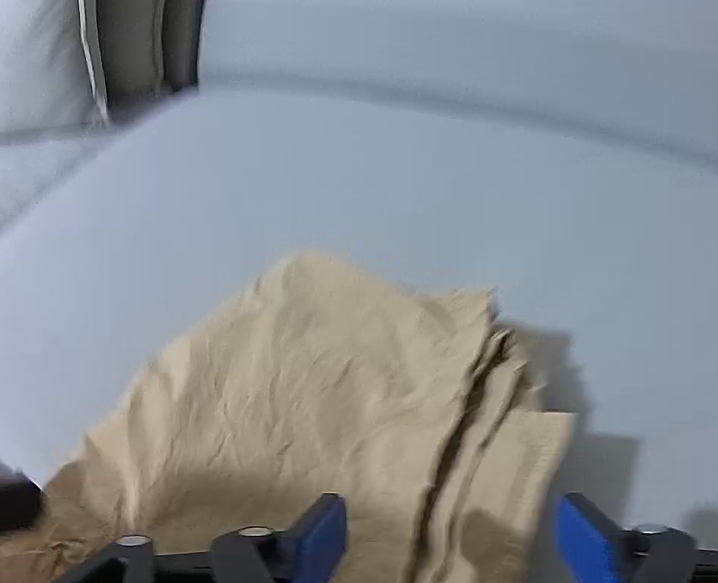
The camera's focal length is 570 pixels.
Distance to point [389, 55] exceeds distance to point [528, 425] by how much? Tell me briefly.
Subtracting the depth of point [528, 425] from that of point [389, 55] gives 41.0 cm.

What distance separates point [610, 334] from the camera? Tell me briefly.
Point [610, 334] has a depth from the camera of 36.3 cm.

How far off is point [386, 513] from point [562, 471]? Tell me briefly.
A straight line from point [562, 471] to point [386, 513] would be 12.3 cm long.

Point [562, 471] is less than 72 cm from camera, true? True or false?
True.

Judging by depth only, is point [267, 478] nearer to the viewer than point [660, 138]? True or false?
True.

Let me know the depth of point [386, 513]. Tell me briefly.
The camera is separated from point [386, 513] by 22.9 cm.

